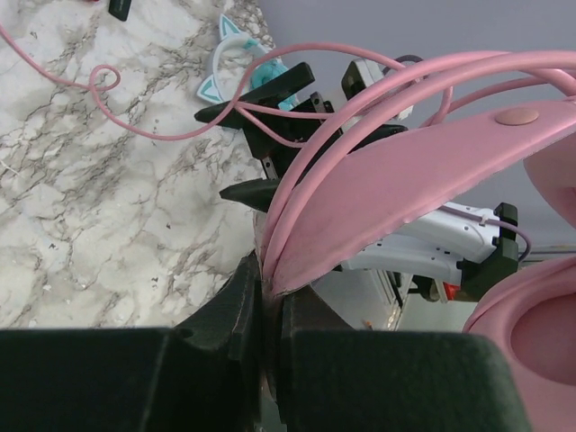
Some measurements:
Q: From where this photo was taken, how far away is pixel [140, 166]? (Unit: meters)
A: 0.495 meters
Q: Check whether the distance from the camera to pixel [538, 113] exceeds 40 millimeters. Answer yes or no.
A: yes
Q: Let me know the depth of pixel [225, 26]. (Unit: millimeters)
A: 642 millimeters
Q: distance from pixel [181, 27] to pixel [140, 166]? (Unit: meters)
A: 0.252 meters
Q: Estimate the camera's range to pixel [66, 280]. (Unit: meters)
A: 0.409 meters
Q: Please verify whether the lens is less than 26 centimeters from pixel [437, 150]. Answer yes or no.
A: yes
